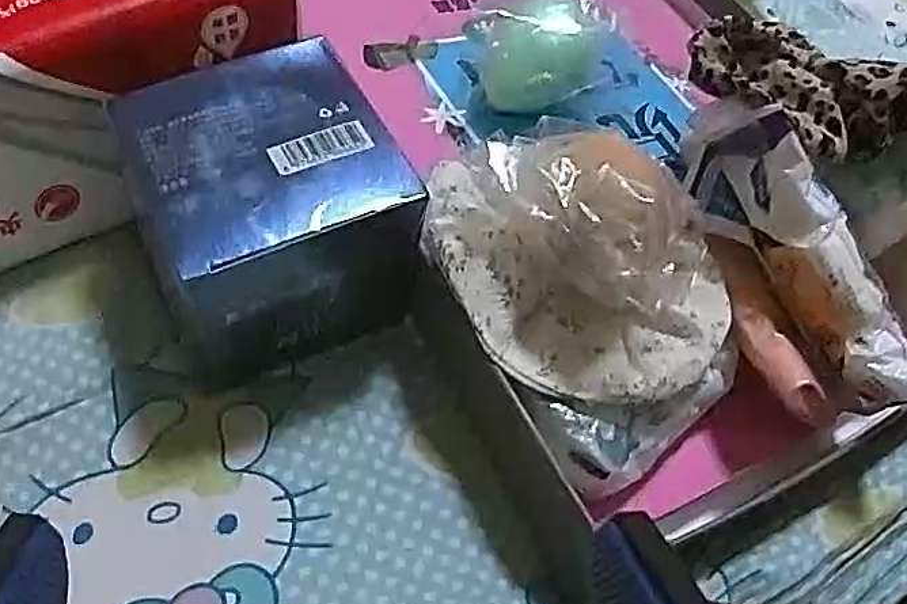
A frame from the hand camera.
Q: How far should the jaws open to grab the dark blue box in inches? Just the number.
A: 3.0
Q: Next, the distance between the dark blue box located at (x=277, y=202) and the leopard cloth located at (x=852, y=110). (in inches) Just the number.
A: 7.3
